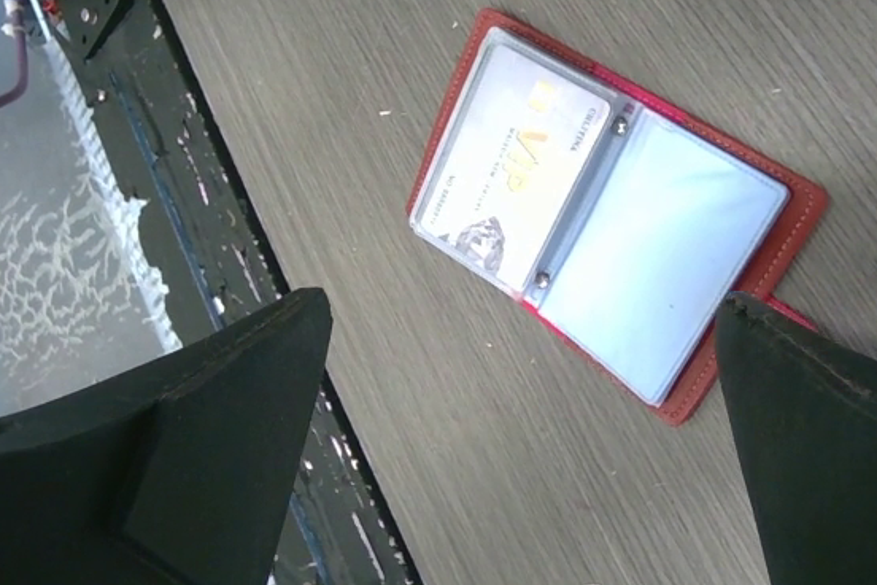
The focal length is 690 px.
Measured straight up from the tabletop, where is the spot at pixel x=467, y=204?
18 millimetres
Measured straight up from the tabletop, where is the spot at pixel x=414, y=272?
0 millimetres
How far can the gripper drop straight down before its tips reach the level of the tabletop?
124 millimetres
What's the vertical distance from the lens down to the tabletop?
247 millimetres
